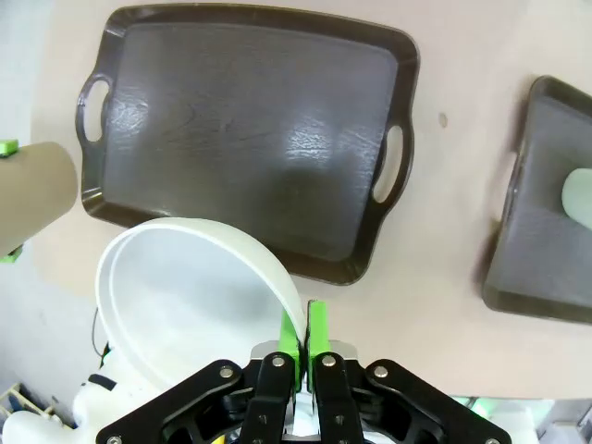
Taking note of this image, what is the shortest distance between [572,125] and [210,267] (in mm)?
431

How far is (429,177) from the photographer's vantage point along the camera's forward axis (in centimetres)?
35.5

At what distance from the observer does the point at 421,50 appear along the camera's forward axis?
1.048ft

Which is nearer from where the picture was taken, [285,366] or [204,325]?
[285,366]

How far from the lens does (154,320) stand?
0.557 ft

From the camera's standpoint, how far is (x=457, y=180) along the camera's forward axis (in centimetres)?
35.1

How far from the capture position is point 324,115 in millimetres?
351

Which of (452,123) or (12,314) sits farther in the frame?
(12,314)

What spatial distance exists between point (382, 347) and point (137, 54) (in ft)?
1.644

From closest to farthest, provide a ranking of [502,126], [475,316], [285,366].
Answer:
[285,366] → [502,126] → [475,316]

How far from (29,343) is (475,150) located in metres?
2.854

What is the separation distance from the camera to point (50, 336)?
1750 mm

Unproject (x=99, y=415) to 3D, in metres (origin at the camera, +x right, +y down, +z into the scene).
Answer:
(-0.318, 0.302, 0.414)

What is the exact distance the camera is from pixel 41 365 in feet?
6.223

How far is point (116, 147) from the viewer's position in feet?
1.309

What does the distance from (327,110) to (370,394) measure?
0.310 meters

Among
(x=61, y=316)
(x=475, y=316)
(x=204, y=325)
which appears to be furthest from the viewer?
(x=61, y=316)

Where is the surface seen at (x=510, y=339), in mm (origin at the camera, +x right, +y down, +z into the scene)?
(296, 155, 388)

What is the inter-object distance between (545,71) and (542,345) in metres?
0.377

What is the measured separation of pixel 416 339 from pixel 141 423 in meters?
0.399

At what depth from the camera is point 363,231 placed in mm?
375

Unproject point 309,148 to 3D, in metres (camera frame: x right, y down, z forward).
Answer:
(0.013, -0.087, 0.363)
